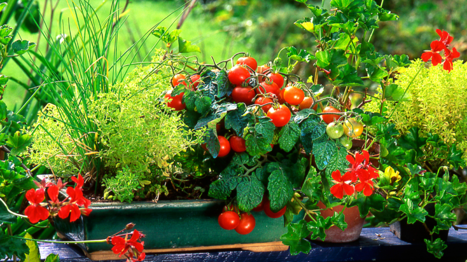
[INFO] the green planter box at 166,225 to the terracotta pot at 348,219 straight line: 35.1 centimeters
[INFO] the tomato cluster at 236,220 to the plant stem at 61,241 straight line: 28.5 centimeters
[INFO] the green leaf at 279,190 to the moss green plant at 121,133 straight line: 27.7 centimeters
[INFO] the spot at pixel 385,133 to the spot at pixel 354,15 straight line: 21.9 centimeters
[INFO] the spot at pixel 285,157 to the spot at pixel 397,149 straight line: 20.5 centimeters
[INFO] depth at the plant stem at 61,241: 82.4 centimeters
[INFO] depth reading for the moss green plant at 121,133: 92.2 centimeters
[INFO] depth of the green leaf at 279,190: 94.2 centimeters
